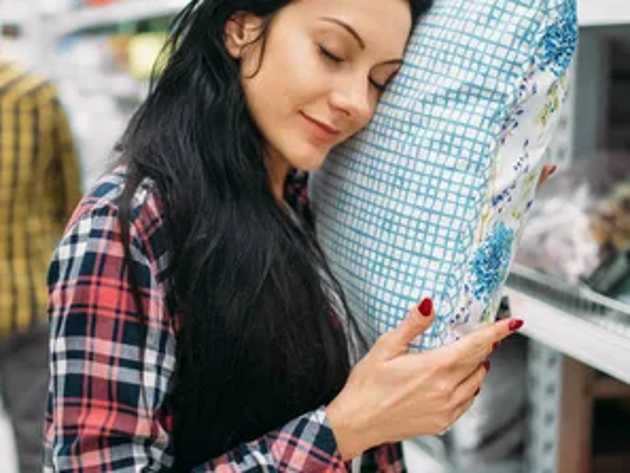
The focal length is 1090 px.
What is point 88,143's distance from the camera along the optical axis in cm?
463

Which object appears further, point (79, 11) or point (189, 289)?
point (79, 11)

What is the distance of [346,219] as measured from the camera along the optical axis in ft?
3.85

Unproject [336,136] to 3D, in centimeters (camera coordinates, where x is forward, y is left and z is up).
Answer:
(109, -2, 10)

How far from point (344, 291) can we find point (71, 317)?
1.04ft

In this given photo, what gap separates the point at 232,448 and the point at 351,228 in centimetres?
26

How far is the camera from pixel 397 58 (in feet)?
3.58

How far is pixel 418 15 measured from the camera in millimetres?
1133

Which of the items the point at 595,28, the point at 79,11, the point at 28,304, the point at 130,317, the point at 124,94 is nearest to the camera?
the point at 130,317

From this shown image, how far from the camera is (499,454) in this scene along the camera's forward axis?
1.96 metres

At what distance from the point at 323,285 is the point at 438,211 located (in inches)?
6.6

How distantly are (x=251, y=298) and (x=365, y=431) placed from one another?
168 millimetres

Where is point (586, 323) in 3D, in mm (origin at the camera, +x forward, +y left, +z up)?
(1525, -369, -119)

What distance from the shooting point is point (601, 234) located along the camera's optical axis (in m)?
1.61

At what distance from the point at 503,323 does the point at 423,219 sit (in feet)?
0.41

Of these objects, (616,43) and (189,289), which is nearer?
(189,289)

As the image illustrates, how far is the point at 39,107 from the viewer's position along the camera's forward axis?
2628 mm

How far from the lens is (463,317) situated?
41.7 inches

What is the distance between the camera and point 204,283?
1.06 metres

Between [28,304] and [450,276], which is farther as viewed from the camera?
[28,304]

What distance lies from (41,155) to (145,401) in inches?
69.8

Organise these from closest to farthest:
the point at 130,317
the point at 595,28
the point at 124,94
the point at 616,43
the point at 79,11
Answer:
1. the point at 130,317
2. the point at 595,28
3. the point at 616,43
4. the point at 124,94
5. the point at 79,11

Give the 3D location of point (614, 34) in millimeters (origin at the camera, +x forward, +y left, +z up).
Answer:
(1895, -507, 343)
